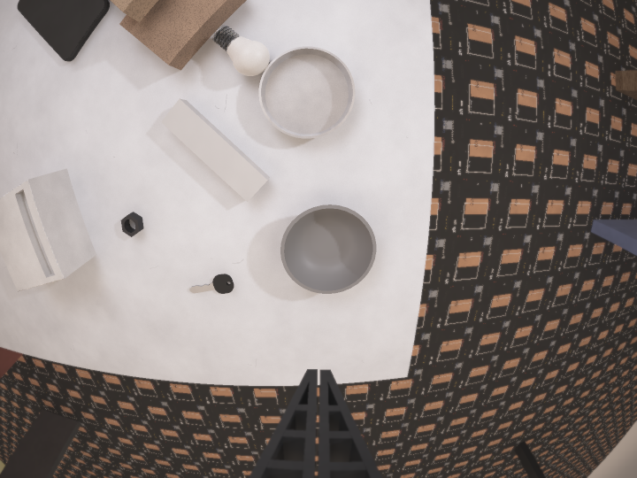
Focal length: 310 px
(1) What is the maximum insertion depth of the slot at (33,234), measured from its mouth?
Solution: 1.0 cm
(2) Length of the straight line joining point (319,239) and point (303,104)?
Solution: 11.5 cm
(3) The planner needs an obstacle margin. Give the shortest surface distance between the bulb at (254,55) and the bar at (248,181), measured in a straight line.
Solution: 4.6 cm
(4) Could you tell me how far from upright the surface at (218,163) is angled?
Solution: 90°
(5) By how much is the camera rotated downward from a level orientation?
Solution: 70°
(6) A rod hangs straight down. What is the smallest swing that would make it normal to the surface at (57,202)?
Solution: 90°
